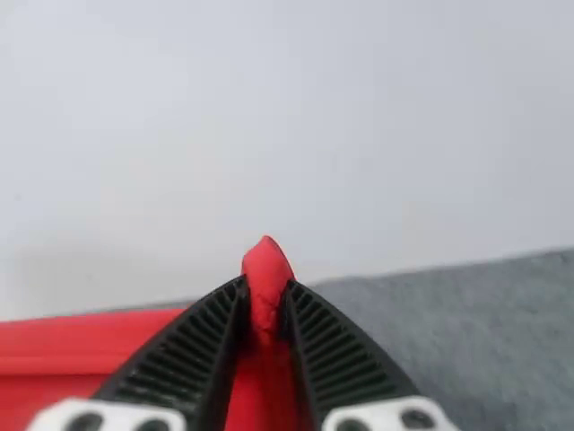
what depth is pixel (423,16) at Estimated at 313 mm.
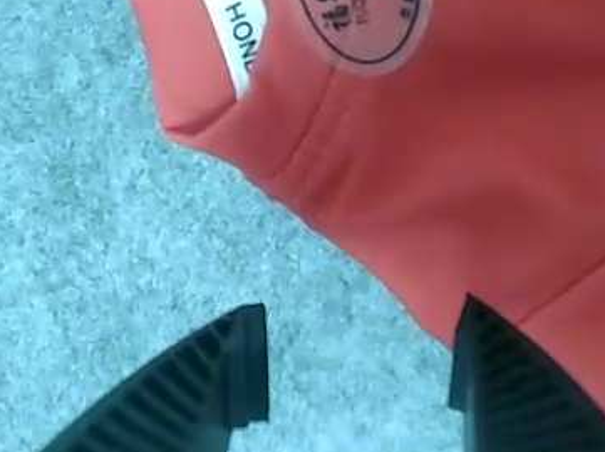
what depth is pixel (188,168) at Estimated at 173 mm.
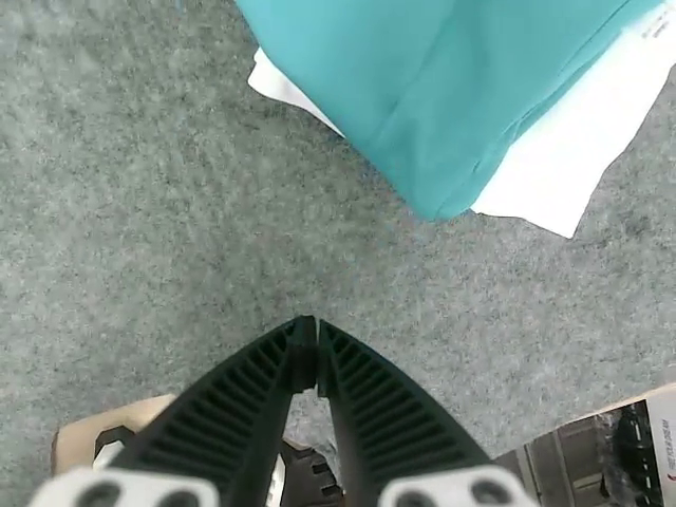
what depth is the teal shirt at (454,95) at Estimated at 158 mm.
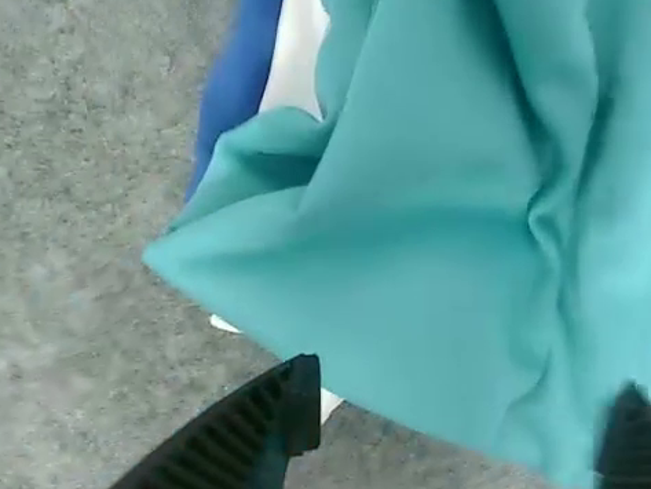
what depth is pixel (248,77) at Estimated at 194 mm.
